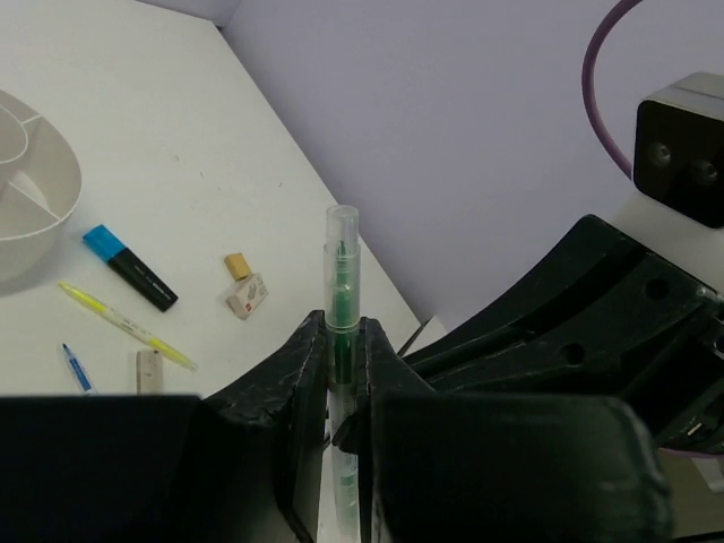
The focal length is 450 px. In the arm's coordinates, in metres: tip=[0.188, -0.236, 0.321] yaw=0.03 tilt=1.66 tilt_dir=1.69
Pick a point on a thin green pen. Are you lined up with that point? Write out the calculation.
Thin green pen: pixel (341, 265)
Where the gripper would land if lowered vertically: (40, 530)
Gap right in the image ~ -0.026 m, ignoring height (the point only appears right of the landing spot because of the viewpoint)
Gap up in the image ~ -0.011 m, ignoring height (the point only appears above the landing spot because of the viewpoint)
Image right, in the arm's axes = (cos(yaw), sin(yaw)) = (cos(0.03), sin(0.03)) = (1.000, 0.030)
Image up, in the arm's axes = (-sin(yaw), cos(yaw)) = (-0.030, 1.000)
Move = gap right * image right + gap up * image up = -0.026 * (1.000, 0.030) + (-0.011) * (-0.030, 1.000) = (-0.026, -0.012) m
Goal = tip + move = (0.188, -0.236) + (-0.026, -0.012) = (0.162, -0.248) m
Distance to move = sqrt((-0.026)**2 + (-0.012)**2) = 0.029 m
Lined up (within 0.02 m)? 0.029 >= 0.02, so no
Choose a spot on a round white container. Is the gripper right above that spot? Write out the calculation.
Round white container: pixel (39, 164)
Where the gripper would land if lowered vertically: (40, 530)
Gap right in the image ~ -0.143 m
Gap up in the image ~ 0.242 m
Image right, in the arm's axes = (cos(yaw), sin(yaw)) = (cos(0.03), sin(0.03)) = (1.000, 0.030)
Image up, in the arm's axes = (-sin(yaw), cos(yaw)) = (-0.030, 1.000)
Move = gap right * image right + gap up * image up = -0.143 * (1.000, 0.030) + 0.242 * (-0.030, 1.000) = (-0.150, 0.238) m
Goal = tip + move = (0.188, -0.236) + (-0.150, 0.238) = (0.038, 0.002) m
Distance to move = sqrt((-0.150)**2 + 0.238**2) = 0.281 m
Lined up (within 0.02 m)? 0.281 >= 0.02, so no
